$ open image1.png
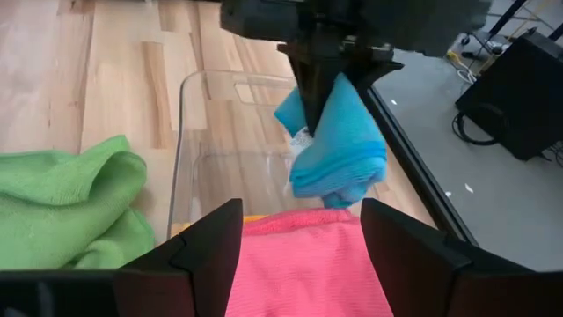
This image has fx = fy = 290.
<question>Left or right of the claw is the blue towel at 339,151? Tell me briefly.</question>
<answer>Right, judging by the image.</answer>
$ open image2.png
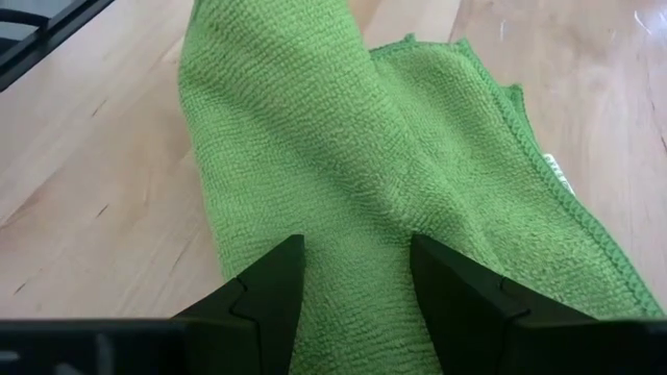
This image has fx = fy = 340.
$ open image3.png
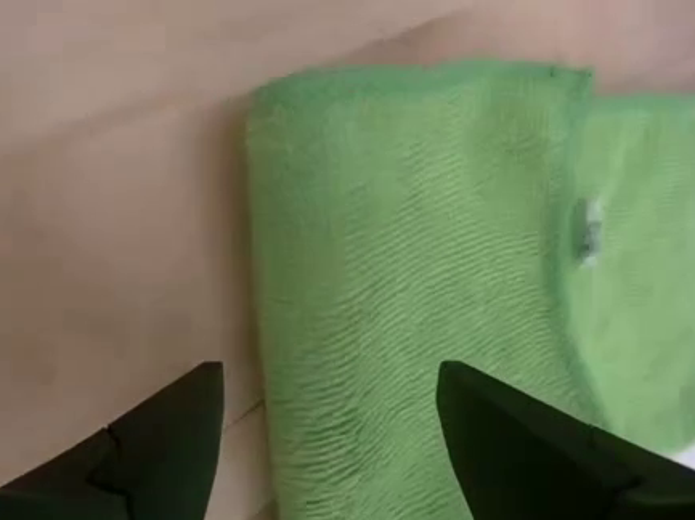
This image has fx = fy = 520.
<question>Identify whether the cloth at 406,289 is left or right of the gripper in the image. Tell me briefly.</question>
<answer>Right, as far as I can tell.</answer>
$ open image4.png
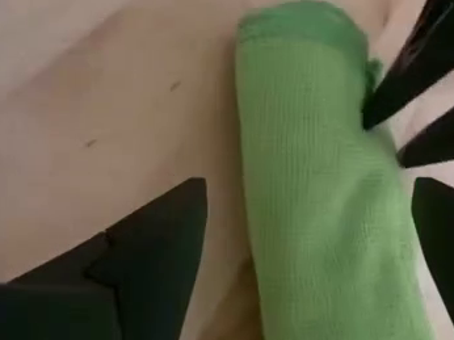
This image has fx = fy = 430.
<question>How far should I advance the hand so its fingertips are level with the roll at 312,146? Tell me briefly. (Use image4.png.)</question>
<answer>Roughly 4.4 cm.</answer>
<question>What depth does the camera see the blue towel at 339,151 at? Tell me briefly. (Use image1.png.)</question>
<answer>Roughly 18.6 cm from the viewpoint.</answer>
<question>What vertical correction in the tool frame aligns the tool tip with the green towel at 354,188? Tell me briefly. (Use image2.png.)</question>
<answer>1.6 cm up.</answer>
